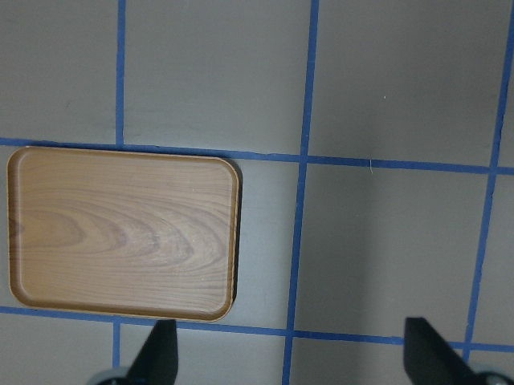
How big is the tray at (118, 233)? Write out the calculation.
True size ≈ 31.3 cm
Opposite edges: (8, 226), (235, 240)
Apparent size = √((235 − 8)² + (240 − 226)²) = 227 px
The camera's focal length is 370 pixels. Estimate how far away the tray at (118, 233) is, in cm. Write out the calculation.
Depth = focal length × true size / apparent size = 370 × 31.3 / 227 = 51.0 cm
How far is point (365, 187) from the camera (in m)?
0.49
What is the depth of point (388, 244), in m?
0.49
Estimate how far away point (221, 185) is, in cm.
49.2
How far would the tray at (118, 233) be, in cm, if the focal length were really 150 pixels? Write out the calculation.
Depth = focal length × true size / apparent size = 150 × 31.3 / 227 = 20.7 cm
